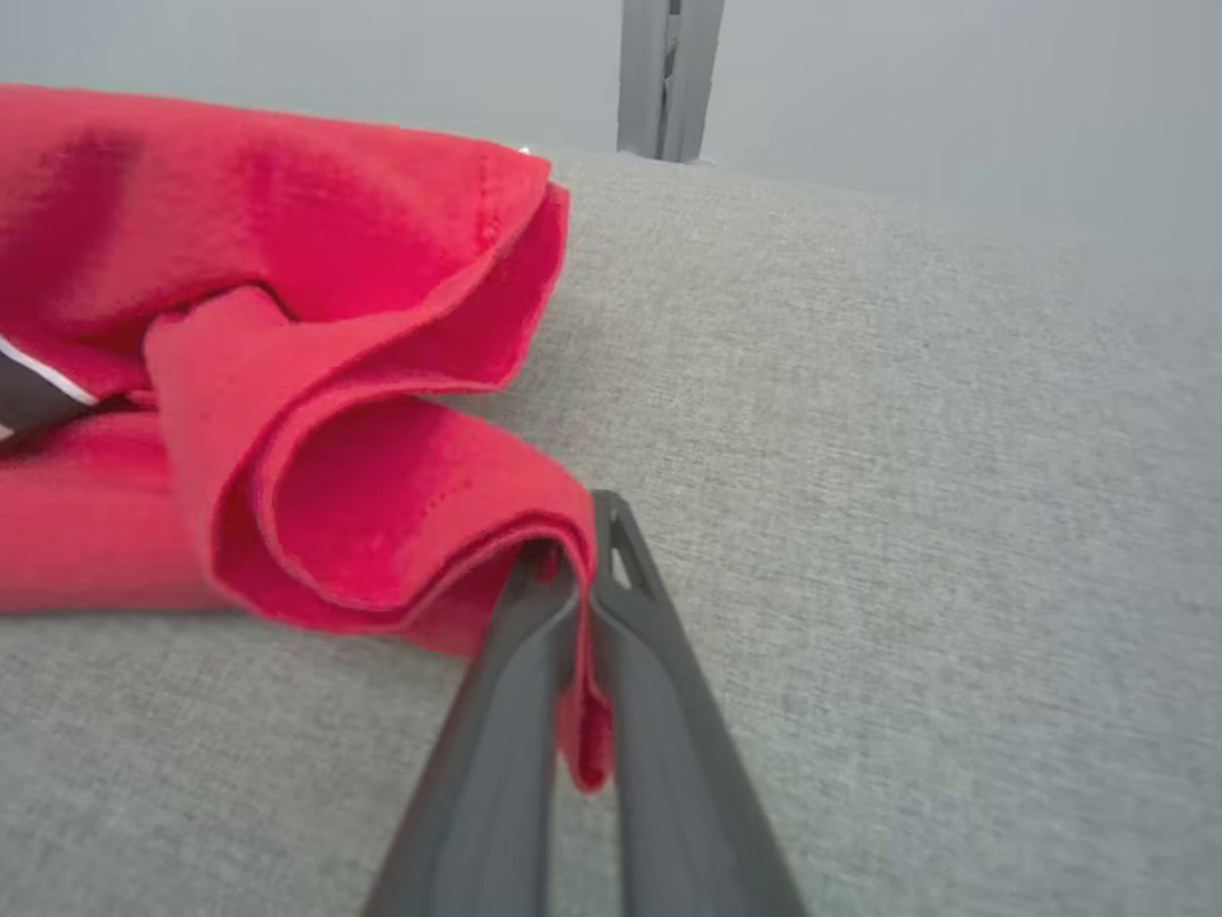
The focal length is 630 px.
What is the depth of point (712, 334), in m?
0.19
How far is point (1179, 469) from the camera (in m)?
0.16
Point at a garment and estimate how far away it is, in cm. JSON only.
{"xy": [89, 415], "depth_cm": 14.6}
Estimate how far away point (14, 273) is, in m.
0.13
